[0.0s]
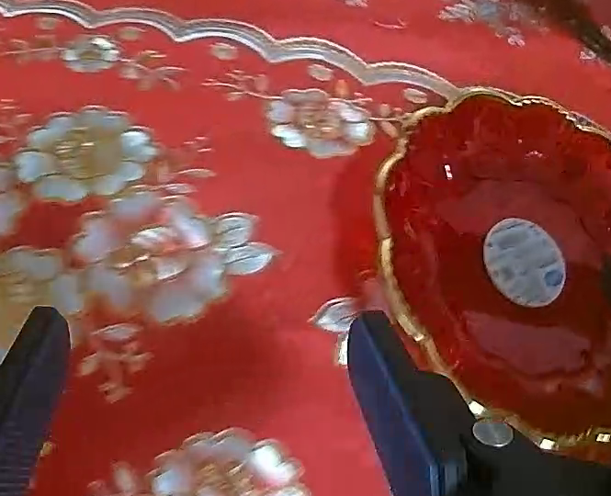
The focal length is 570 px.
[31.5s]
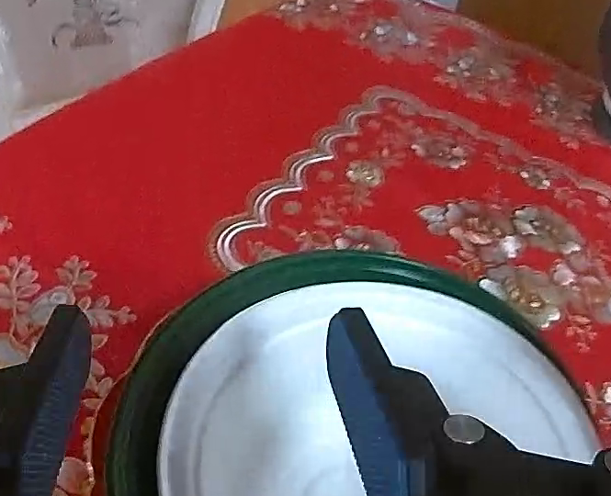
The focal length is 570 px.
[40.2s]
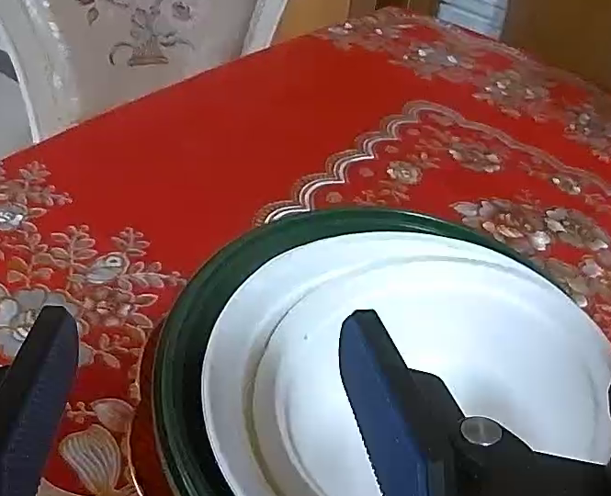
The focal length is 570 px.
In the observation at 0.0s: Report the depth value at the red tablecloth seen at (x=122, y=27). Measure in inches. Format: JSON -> {"estimate_in": 10.6}
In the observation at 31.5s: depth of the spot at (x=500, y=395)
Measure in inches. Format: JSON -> {"estimate_in": 8.1}
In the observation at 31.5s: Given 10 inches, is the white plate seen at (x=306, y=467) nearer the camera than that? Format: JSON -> {"estimate": true}
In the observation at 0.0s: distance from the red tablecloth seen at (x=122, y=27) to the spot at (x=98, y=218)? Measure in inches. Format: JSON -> {"estimate_in": 4.7}
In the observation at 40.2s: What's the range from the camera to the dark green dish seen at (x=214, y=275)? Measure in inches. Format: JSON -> {"estimate_in": 7.8}
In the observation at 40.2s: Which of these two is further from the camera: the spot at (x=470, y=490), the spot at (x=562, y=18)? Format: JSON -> {"estimate": "spot at (x=562, y=18)"}
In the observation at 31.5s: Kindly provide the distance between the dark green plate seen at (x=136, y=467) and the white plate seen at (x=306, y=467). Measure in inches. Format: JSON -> {"estimate_in": 2.5}
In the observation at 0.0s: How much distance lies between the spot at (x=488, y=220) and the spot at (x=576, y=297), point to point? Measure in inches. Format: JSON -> {"estimate_in": 2.2}
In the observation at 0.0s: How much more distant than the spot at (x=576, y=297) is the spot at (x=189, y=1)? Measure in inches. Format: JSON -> {"estimate_in": 1.9}
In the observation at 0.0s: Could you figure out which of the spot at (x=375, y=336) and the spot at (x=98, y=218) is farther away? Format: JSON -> {"estimate": "spot at (x=98, y=218)"}
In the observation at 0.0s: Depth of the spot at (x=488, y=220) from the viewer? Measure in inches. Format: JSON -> {"estimate_in": 9.8}
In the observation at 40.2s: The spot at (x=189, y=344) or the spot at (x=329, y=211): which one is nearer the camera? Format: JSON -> {"estimate": "spot at (x=189, y=344)"}
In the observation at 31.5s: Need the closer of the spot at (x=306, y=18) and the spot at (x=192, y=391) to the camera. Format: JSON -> {"estimate": "spot at (x=192, y=391)"}
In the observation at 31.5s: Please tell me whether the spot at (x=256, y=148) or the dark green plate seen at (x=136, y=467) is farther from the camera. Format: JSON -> {"estimate": "spot at (x=256, y=148)"}
